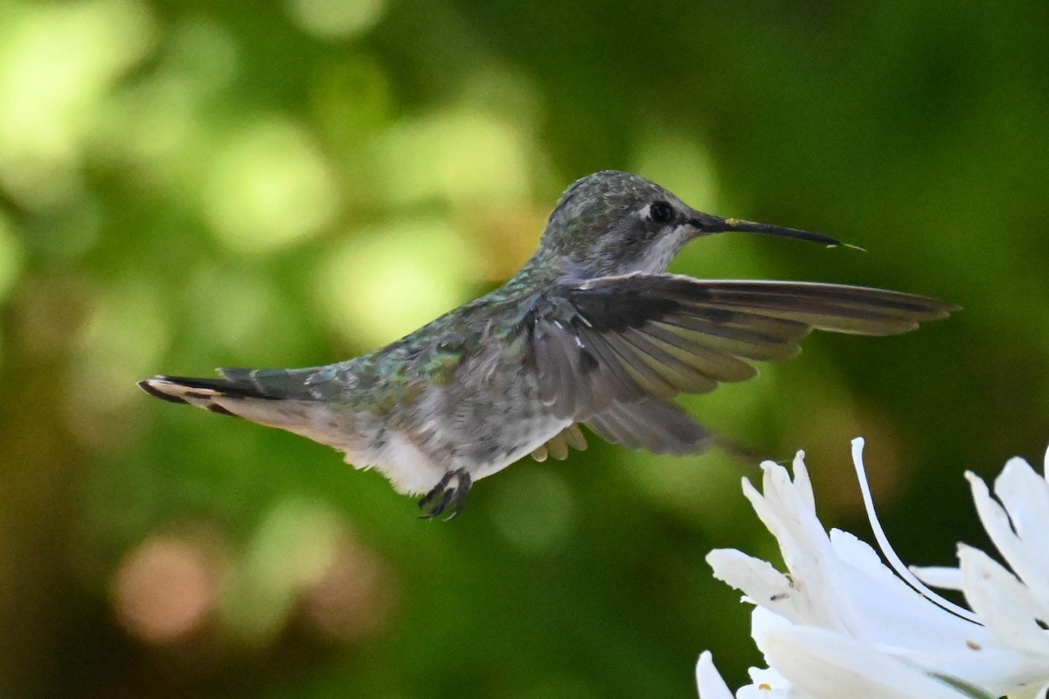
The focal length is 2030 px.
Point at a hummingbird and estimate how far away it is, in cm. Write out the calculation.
Location: (560, 353)
Edges: (157, 397), (956, 309)
Size in the image = √((956 − 157)² + (397 − 309)²) = 804 px
Actual size ≈ 10.4 cm
Depth = focal length × actual size / size in the image = 2030 × 10.4 / 804 = 26.3 cm
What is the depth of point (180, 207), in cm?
37.5
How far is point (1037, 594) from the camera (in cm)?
18.1
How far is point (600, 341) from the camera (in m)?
0.255
